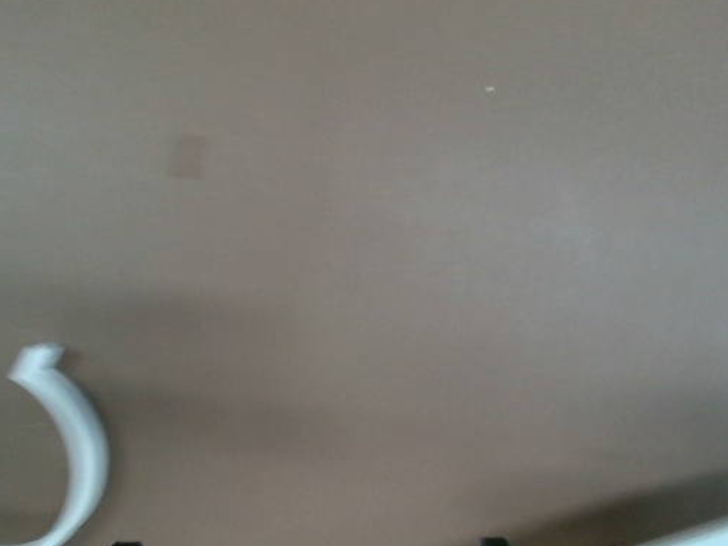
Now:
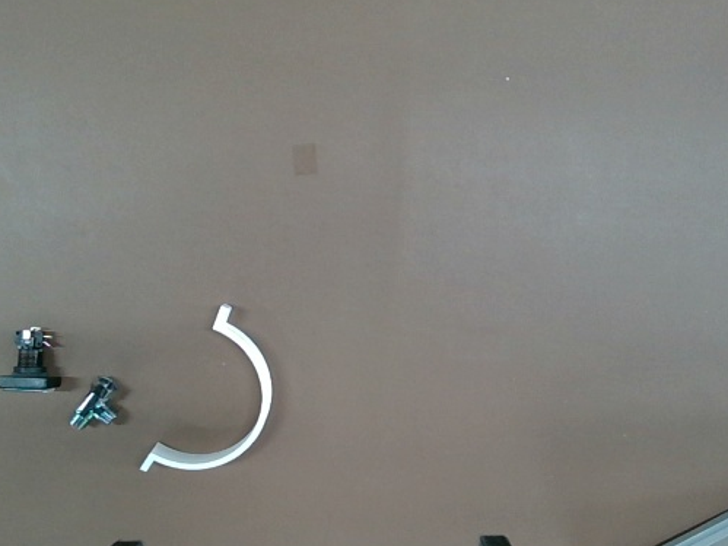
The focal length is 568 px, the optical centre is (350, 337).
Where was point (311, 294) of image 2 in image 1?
[175, 346]
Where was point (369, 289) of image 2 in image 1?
[257, 351]
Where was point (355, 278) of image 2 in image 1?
[239, 332]
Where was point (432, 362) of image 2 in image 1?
[333, 463]
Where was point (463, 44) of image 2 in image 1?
[432, 29]
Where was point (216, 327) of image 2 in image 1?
[35, 375]
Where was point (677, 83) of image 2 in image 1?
[721, 132]
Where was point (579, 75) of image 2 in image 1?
[589, 98]
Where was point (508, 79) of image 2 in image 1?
[489, 88]
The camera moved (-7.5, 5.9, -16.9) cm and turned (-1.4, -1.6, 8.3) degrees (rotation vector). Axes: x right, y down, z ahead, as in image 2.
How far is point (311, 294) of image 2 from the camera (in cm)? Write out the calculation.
Match in image 1: (175, 346)
Lens distortion: small
With the camera's turn undone = (175, 346) rotated by (1.4, 1.6, -8.3) degrees = (194, 356)
Parallax in x = 194 - 311 = -117 px
Pixels from centre = 194 - 350 = -156 px
Depth = (focal length · move right - pixels from centre · move ahead) / parallax = (568 · (-7.5) - (-156) · (-16.9)) / (-117) = (-4260 - 2636.4) / (-117) = -6896.4 / (-117) = 58.9 cm
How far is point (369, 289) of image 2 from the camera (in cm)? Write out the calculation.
Match in image 1: (257, 351)
Lens distortion: small
With the camera's turn undone = (257, 351) rotated by (1.4, 1.6, -8.3) degrees = (275, 349)
Parallax in x = 275 - 369 = -94 px
Pixels from centre = 275 - 350 = -75 px
Depth = (focal length · move right - pixels from centre · move ahead) / parallax = (568 · (-7.5) - (-75) · (-16.9)) / (-94) = (-4260 - 1267.5) / (-94) = -5527.5 / (-94) = 58.8 cm
